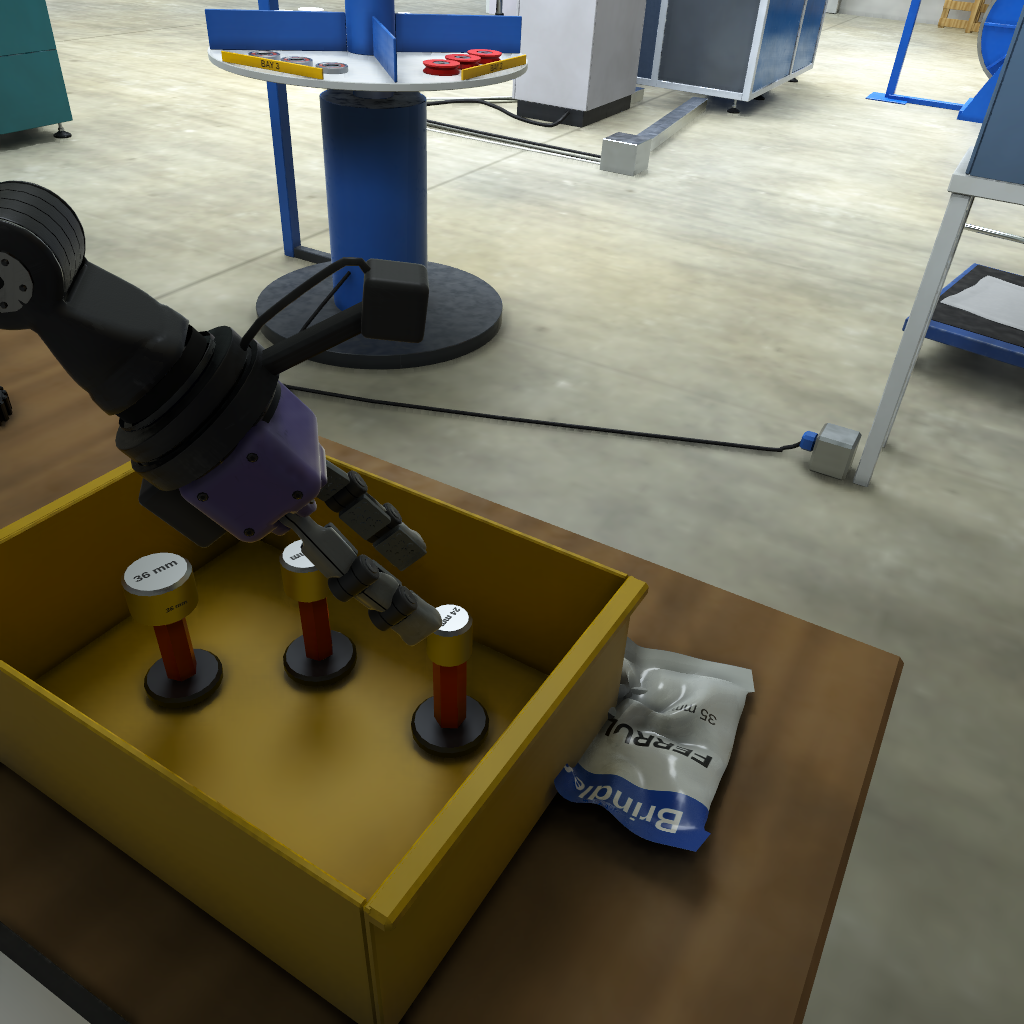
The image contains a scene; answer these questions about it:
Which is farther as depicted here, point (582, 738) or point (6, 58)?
point (6, 58)

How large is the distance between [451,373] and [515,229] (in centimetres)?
140.5

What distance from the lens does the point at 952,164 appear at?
204.27 inches

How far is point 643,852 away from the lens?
1.463 feet

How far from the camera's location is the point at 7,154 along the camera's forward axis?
4.350 metres

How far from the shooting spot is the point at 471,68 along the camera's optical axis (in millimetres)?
2283

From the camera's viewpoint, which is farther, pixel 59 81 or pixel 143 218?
pixel 59 81

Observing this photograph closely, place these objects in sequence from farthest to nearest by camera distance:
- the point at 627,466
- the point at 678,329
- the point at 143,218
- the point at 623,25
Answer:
the point at 623,25 → the point at 143,218 → the point at 678,329 → the point at 627,466

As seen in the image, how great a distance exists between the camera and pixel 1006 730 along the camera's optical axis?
165.0 centimetres

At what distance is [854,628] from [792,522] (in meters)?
0.376

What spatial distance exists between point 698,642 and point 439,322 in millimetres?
2447

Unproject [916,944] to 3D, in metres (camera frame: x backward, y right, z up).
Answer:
(-1.303, 0.606, -0.648)

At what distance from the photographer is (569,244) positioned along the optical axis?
3.710m

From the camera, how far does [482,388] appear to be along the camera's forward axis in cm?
263.5

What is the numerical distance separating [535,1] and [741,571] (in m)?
4.543

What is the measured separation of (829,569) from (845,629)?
0.661 ft

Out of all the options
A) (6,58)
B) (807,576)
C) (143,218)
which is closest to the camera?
(807,576)

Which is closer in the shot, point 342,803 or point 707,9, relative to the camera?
point 342,803

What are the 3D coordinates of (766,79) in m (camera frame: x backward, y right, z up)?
(-6.131, 1.796, 3.052)

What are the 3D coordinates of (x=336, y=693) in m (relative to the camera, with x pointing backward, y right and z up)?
(-0.511, -0.103, -0.107)

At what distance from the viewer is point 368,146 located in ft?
8.378

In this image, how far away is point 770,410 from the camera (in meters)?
2.617

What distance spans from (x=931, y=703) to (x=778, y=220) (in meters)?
3.038
